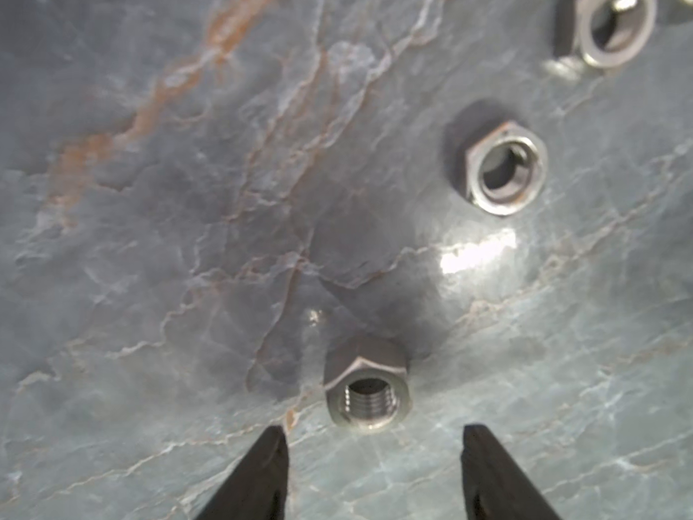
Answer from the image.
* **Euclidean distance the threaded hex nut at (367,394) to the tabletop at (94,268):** 8.3 cm
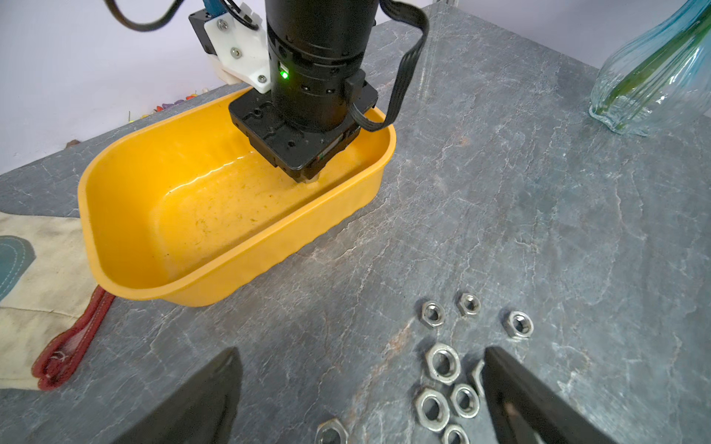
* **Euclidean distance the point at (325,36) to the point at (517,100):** 36.3 cm
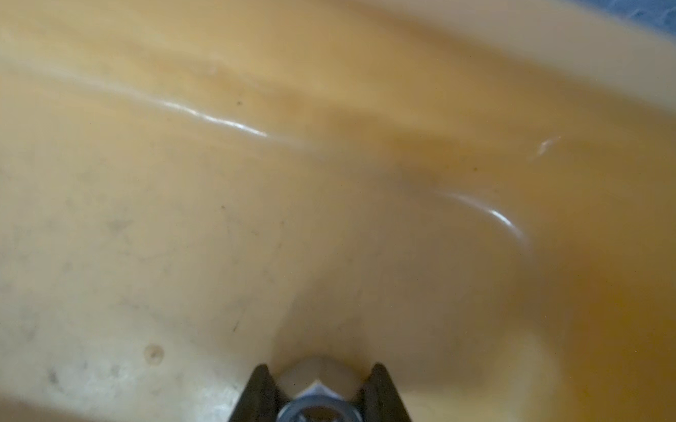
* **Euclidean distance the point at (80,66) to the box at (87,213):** 3.5 cm
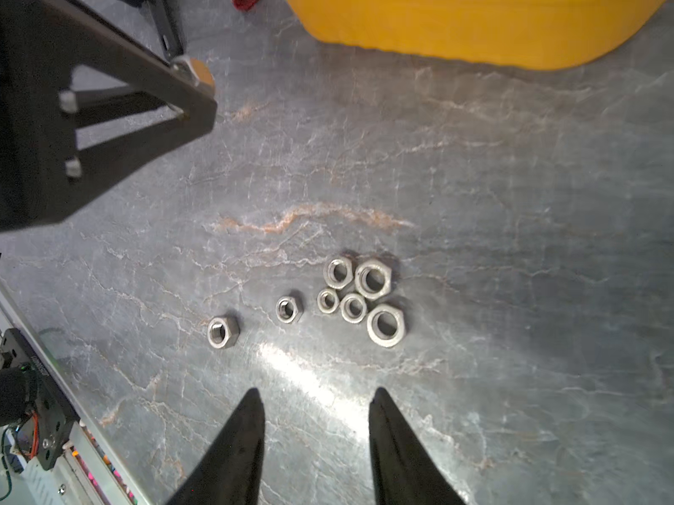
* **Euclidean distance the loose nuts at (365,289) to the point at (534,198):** 10.8 cm
